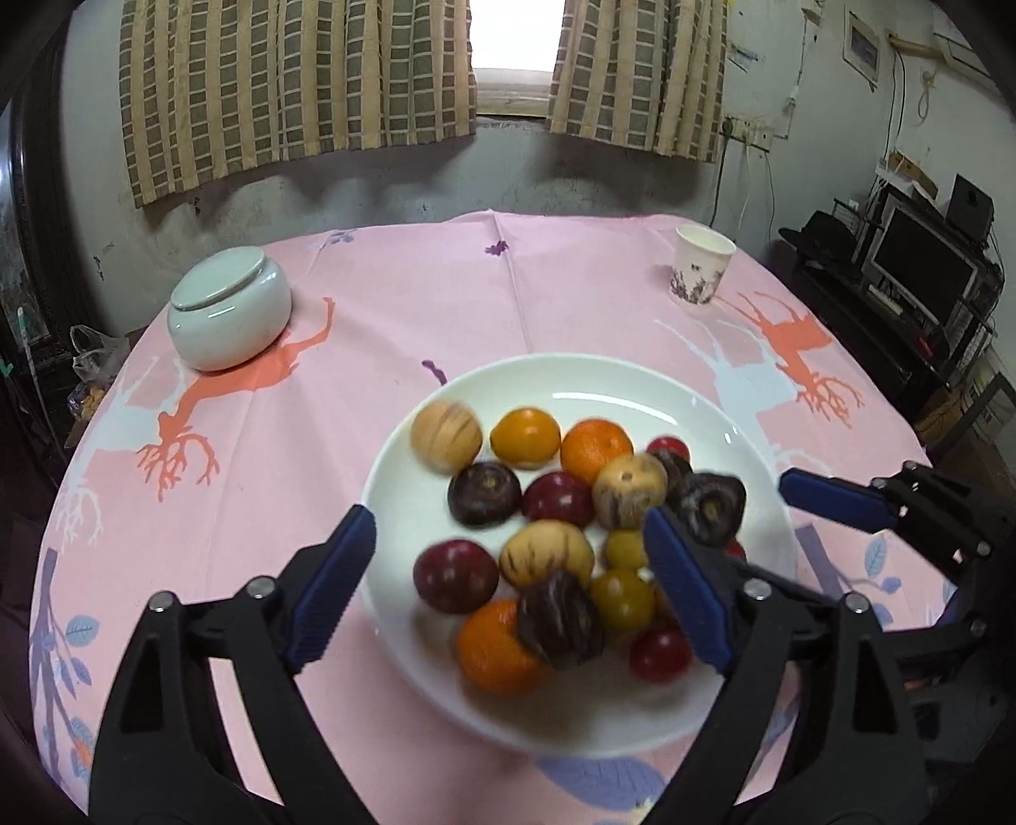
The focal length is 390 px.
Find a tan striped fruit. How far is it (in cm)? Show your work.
Position in the image: (446, 435)
Opposite edges: (425, 405), (465, 465)
Span in the image = √((465 − 425)² + (465 − 405)²) = 72 px
Physical span ≈ 4.3 cm
Distance from the camera = focal length × physical span / span in the image = 390 × 4.3 / 72 = 23.3 cm
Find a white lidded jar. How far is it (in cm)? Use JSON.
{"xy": [229, 311], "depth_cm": 27.3}
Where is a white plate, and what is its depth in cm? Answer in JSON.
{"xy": [572, 372], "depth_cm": 28.1}
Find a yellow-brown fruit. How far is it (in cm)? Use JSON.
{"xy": [629, 489], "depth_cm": 18.7}
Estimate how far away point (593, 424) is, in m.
0.228
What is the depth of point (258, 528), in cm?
20.4
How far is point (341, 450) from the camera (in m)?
0.251
